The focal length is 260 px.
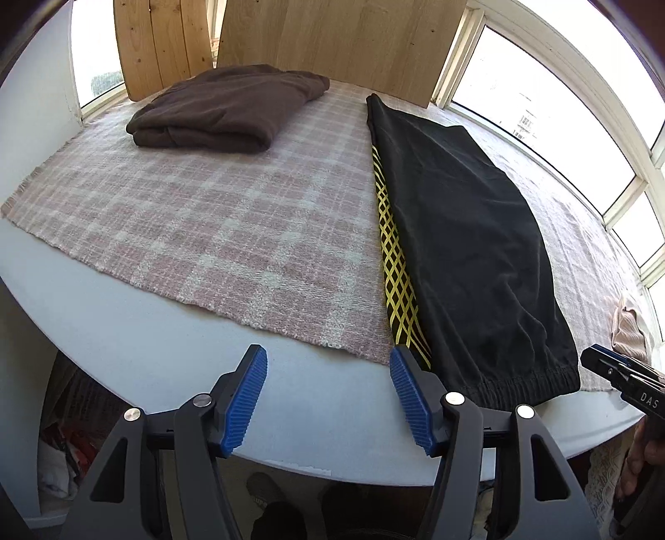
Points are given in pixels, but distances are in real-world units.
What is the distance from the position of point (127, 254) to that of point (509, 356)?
1.019 feet

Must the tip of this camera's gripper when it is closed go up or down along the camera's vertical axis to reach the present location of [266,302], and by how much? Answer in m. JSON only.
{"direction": "up", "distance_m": 0.022}

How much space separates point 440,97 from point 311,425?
2.447ft

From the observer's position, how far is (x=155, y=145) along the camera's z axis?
0.221 m

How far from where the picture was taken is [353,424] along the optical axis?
0.130m

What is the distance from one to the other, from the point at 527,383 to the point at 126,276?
0.321 m

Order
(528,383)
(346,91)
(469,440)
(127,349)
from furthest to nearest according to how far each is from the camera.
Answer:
(346,91) → (528,383) → (127,349) → (469,440)

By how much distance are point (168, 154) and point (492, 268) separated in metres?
0.361

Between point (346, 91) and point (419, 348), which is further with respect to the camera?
point (346, 91)

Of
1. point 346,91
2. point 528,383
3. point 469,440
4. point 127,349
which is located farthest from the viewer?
point 346,91

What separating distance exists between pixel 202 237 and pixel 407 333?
16.2 centimetres

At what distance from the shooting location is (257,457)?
111mm

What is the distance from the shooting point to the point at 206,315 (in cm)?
14.7

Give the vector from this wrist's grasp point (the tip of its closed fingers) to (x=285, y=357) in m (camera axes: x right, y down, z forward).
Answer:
(-0.025, 0.009, 0.013)

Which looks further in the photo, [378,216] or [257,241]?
[378,216]

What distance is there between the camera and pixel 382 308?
173 mm

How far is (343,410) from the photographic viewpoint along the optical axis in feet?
0.439

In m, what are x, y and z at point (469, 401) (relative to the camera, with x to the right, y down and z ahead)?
(0.046, 0.039, 0.068)

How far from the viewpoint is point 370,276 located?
0.605 feet

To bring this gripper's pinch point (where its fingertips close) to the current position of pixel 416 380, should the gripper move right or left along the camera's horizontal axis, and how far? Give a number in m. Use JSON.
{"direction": "right", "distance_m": 0.032}

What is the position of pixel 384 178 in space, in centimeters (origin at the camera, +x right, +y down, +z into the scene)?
(5.8, -10.7, 24.8)

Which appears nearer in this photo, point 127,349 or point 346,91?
point 127,349

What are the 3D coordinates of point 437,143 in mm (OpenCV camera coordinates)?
(166, -211, 326)

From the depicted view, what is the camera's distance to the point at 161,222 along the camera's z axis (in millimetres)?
175

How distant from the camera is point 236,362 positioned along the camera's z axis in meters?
0.137

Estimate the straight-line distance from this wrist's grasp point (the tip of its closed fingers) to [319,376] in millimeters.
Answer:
23

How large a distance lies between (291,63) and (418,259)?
0.581m
